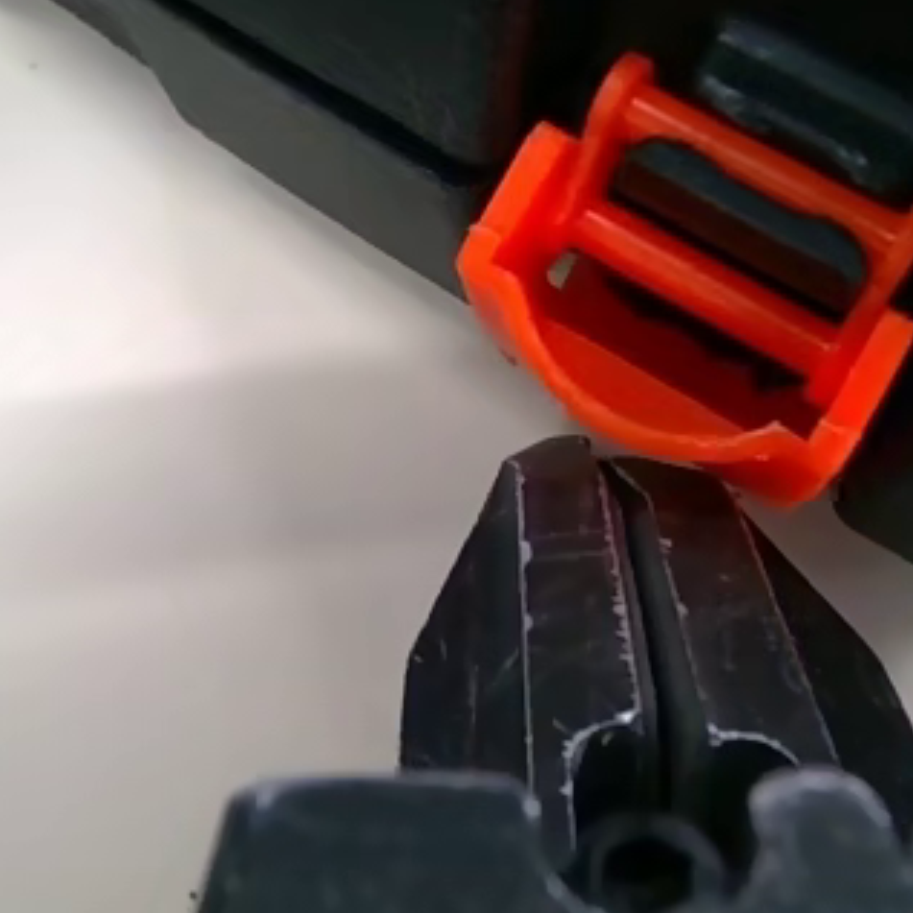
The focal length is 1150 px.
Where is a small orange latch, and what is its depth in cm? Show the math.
Location: (712, 292)
Opposite edges: (502, 184), (891, 384)
Apparent size = √((891 - 502)² + (384 - 184)²) = 437 px
Actual size ≈ 2.8 cm
Distance from the camera = focal length · actual size / apparent size = 1150 · 2.8 / 437 = 7.4 cm
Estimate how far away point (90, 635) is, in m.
0.10
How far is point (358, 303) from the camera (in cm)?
11.7
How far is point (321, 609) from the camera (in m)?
0.10
